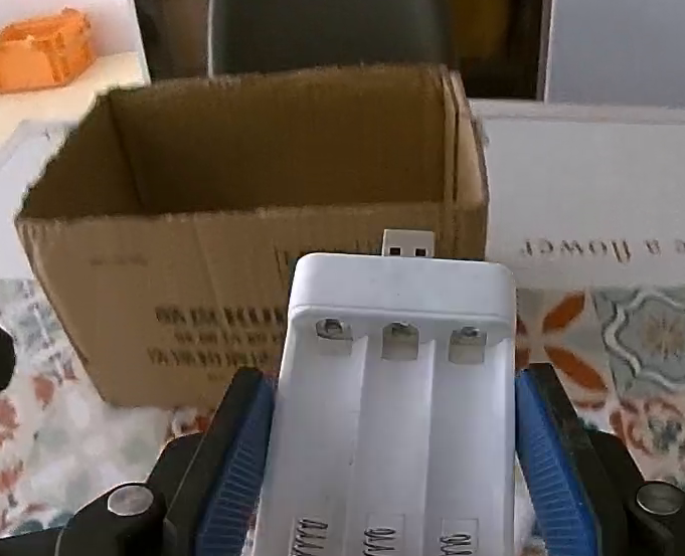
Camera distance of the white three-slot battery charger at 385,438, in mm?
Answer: 113mm or so.
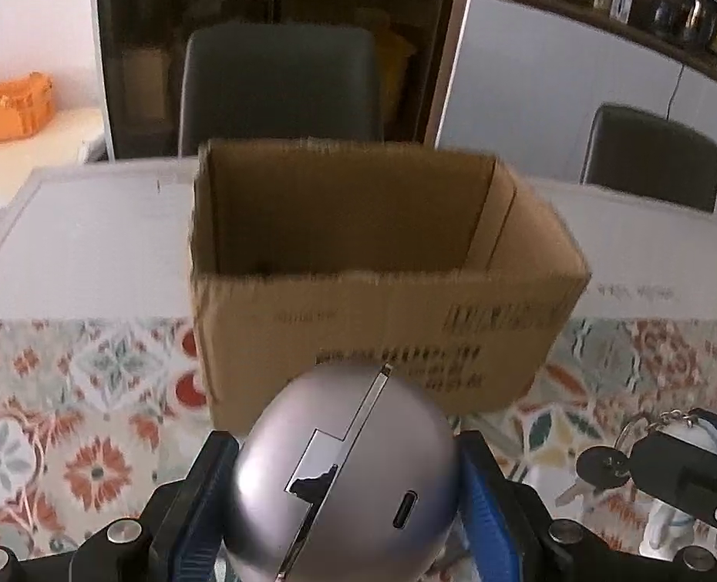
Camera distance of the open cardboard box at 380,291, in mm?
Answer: 232mm or so.
